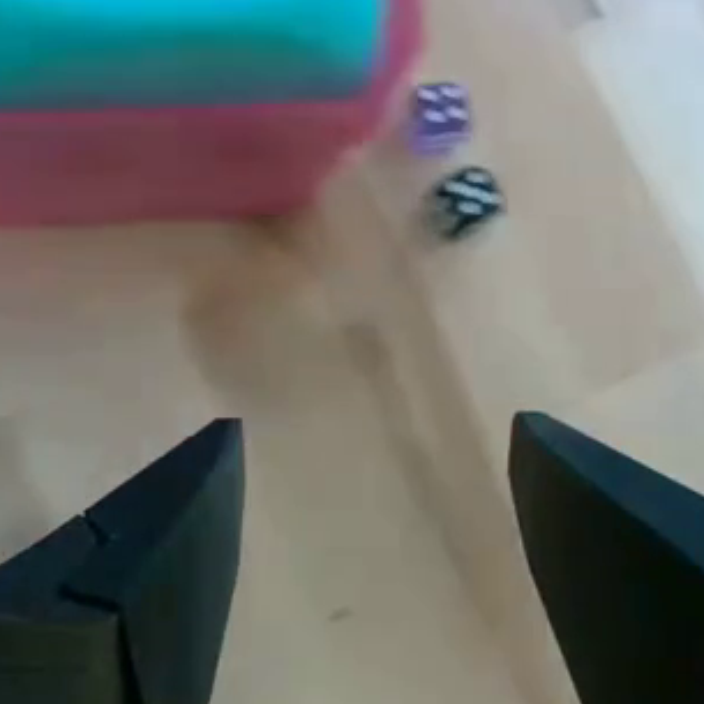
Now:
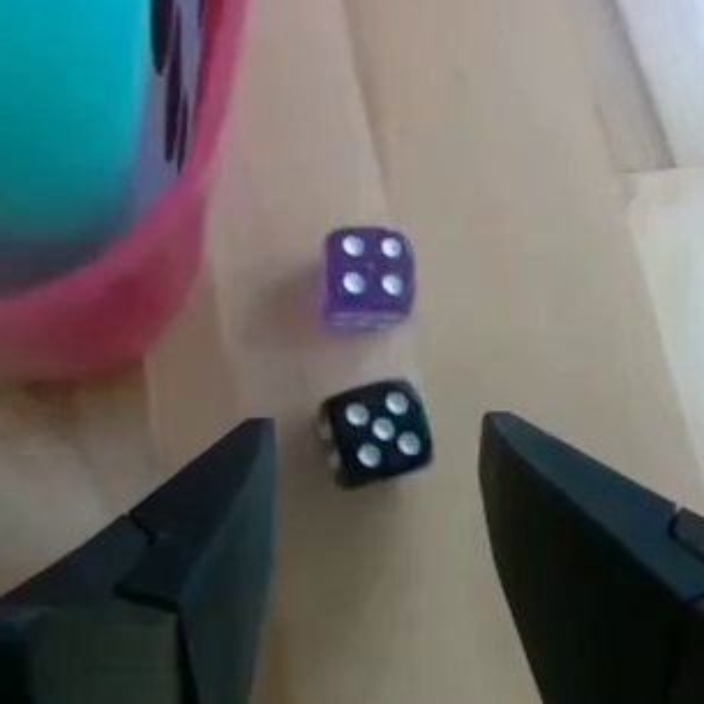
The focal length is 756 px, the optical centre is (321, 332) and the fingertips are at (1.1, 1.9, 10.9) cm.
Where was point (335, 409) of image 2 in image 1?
[440, 187]
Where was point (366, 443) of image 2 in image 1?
[461, 201]
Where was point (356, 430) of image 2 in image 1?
[453, 195]
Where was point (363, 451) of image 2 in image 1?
[461, 205]
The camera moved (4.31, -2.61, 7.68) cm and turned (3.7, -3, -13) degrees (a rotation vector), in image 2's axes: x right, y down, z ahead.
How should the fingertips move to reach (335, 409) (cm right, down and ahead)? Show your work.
In image 1: (440, 187)
Lens distortion: small
Corrected for the turn = (440, 187) rotated by (-3.7, 3, 13) degrees = (504, 270)
Parallax in x = 504 − 335 = 169 px
Pixels from centre = 504 − 321 = 183 px
Depth = (focal length × move right − pixels from centre × move ahead) ÷ parallax = (756 × 4.31 − 183 × 7.68) ÷ 169 = (3258.36 − 1405.44) ÷ 169 = 1852.92 ÷ 169 = 11.0 cm
Right of the camera = (x − centre x) × depth ÷ focal length = (335 − 321) × 11.0 ÷ 756 = 0.2 cm
Down from the camera = (y − centre y) × depth ÷ focal length = (409 − 332) × 11.0 ÷ 756 = 1.1 cm
From the fingertips = (right, down, depth) − fingertips = (0.2, 1.1, 11.0) − (1.1, 1.9, 10.9) = (-0.9, -0.8, 0.1) cm
Between the fingers? yes
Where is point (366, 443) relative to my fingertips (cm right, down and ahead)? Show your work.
In image 1: (461, 201)
Lens distortion: small
Corrected for the turn = (461, 201) rotated by (-3.7, 3, 13) degrees = (521, 288)
Parallax in x = 521 − 366 = 155 px
Pixels from centre = 521 − 321 = 200 px
Depth = (focal length × move right − pixels from centre × move ahead) ÷ parallax = (756 × 4.31 − 200 × 7.68) ÷ 155 = (3258.36 − 1536) ÷ 155 = 1722.36 ÷ 155 = 11.1 cm
Right of the camera = (x − centre x) × depth ÷ focal length = (366 − 321) × 11.1 ÷ 756 = 0.7 cm
Down from the camera = (y − centre y) × depth ÷ focal length = (443 − 332) × 11.1 ÷ 756 = 1.6 cm
From the fingertips = (right, down, depth) − fingertips = (0.7, 1.6, 11.1) − (1.1, 1.9, 10.9) = (-0.4, -0.3, 0.2) cm
Between the fingers? yes
